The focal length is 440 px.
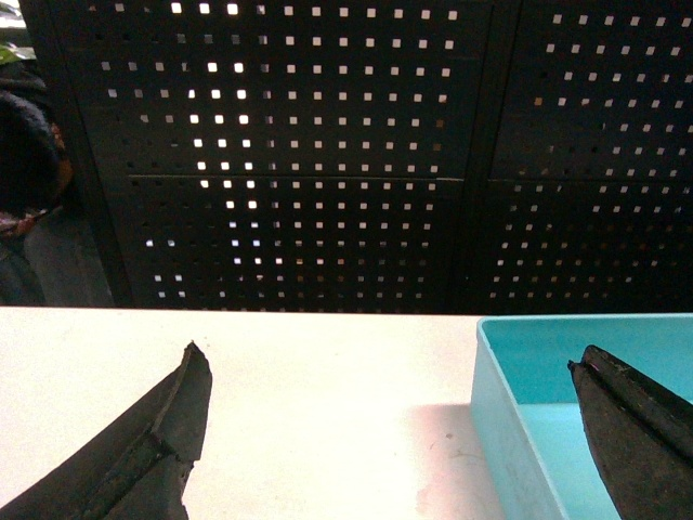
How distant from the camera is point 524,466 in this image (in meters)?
0.270

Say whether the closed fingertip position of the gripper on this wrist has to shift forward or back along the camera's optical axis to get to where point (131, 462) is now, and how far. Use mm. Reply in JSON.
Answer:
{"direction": "back", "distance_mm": 32}

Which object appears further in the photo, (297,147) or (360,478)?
(297,147)

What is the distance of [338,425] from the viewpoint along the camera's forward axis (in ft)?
1.306

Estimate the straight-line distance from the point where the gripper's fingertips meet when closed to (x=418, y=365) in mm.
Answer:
377

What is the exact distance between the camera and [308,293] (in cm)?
82.3

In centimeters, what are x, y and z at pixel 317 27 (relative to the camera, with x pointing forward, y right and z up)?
(59.6, -5.3, 33.3)

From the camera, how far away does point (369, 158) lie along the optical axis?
0.699 m

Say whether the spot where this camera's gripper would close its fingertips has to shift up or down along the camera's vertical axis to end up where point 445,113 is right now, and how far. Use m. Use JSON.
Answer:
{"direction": "up", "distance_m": 0.263}

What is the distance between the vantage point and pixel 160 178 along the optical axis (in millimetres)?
703

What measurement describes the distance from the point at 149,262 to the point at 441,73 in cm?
58.0

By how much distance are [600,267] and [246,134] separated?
2.239 ft

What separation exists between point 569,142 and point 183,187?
24.73 inches

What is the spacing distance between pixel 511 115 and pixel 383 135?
19.9cm

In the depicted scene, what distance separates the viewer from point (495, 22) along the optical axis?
60.4 cm

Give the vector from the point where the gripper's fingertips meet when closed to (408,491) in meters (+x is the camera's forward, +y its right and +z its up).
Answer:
(0.246, 0.033, -0.153)

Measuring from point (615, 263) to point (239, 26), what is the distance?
0.761m

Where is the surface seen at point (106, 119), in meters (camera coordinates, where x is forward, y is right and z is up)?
(0.653, -0.375, 0.227)

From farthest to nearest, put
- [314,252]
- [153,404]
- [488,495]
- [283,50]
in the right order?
[314,252], [283,50], [488,495], [153,404]

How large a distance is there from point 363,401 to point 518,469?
0.169 m

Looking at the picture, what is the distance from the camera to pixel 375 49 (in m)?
0.616

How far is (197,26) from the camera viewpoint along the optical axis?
23.26 inches

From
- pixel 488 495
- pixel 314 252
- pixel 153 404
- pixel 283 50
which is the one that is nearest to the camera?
pixel 153 404

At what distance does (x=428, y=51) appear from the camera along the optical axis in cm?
62.1

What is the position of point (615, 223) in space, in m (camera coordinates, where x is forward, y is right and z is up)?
(0.783, 0.465, 0.084)

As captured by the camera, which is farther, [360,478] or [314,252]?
[314,252]

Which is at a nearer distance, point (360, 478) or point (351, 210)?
point (360, 478)
